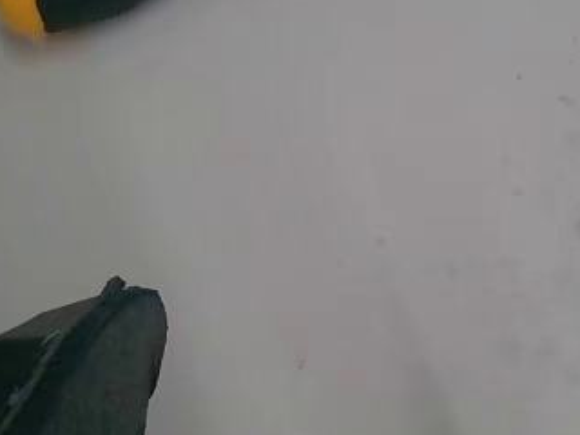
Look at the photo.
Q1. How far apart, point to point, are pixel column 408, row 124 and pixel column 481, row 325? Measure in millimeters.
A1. Straight line: 65 millimeters.

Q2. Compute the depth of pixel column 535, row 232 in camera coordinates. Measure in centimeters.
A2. 19.6 centimeters, roughly.

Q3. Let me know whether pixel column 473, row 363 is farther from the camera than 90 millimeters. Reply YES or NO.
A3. YES

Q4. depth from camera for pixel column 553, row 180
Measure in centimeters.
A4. Roughly 20.5 centimeters from the viewpoint.

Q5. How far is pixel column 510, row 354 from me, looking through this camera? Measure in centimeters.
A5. 17.9 centimeters or so.

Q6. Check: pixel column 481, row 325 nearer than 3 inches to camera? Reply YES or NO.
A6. NO

